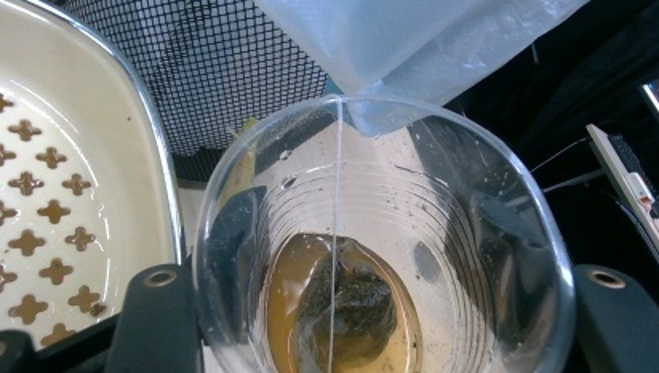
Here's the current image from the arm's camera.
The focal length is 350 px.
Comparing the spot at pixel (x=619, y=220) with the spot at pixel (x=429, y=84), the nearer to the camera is the spot at pixel (x=429, y=84).
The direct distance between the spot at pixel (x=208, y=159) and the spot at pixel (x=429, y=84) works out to 17.8 cm.
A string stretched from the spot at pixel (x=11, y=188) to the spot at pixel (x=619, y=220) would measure 98.0 cm.
